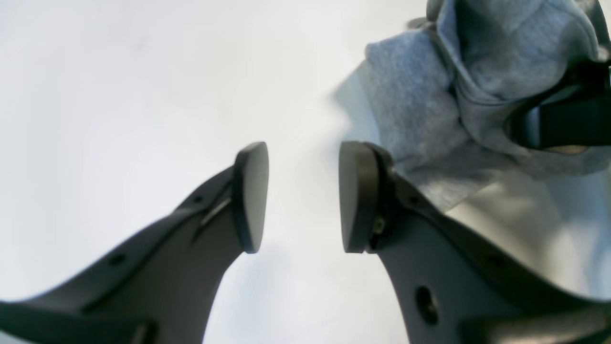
| shallower of point <324, 252> and point <216, 75> | point <324, 252> |
| shallower of point <328, 114> and point <318, 274> | point <318, 274> |
| sensor-to-point <196, 114> distance | 18.9 centimeters |
| lens-to-point <464, 157> distance | 18.2 centimeters |
